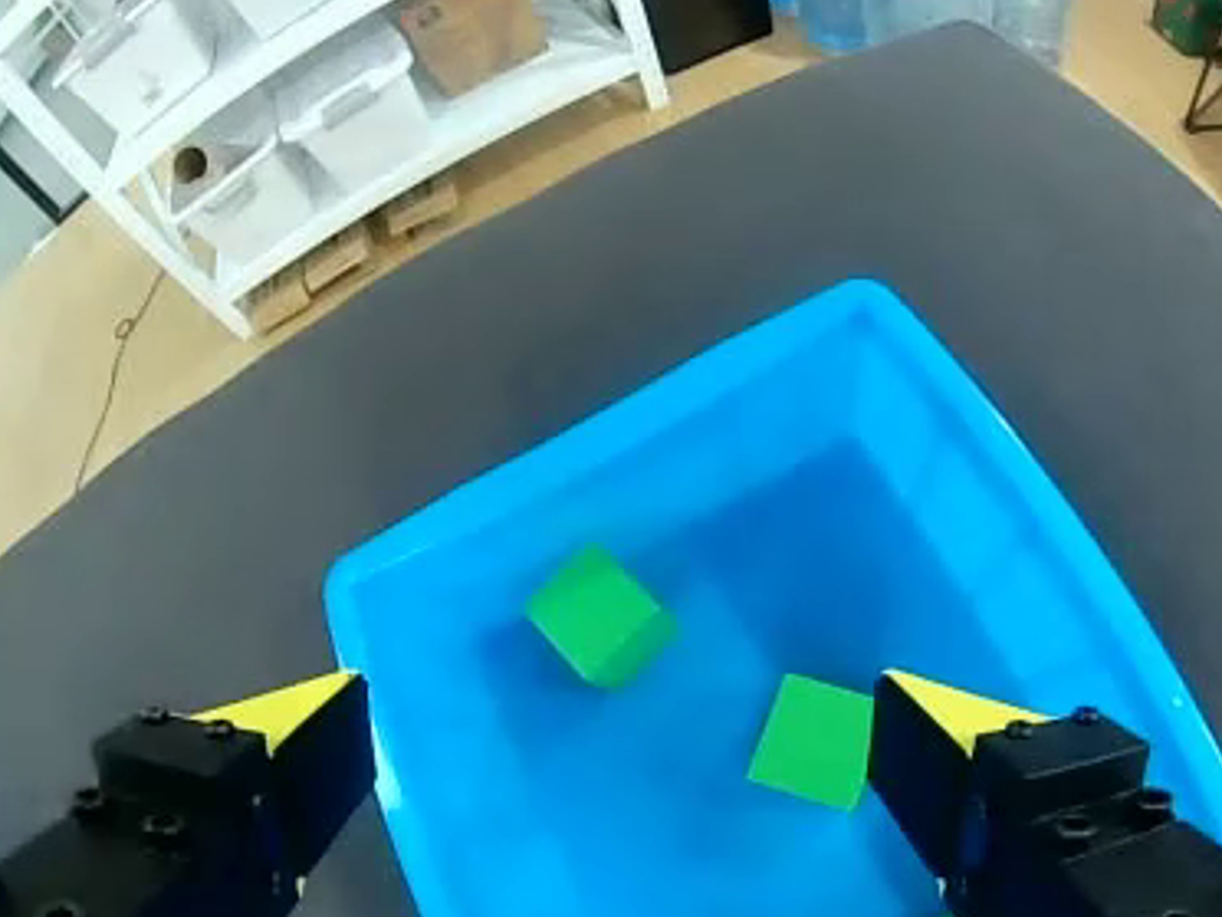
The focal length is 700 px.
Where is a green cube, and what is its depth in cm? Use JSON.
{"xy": [599, 612], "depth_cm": 18.9}
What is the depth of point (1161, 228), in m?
0.23
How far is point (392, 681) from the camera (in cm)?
16.5
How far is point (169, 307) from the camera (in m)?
1.58
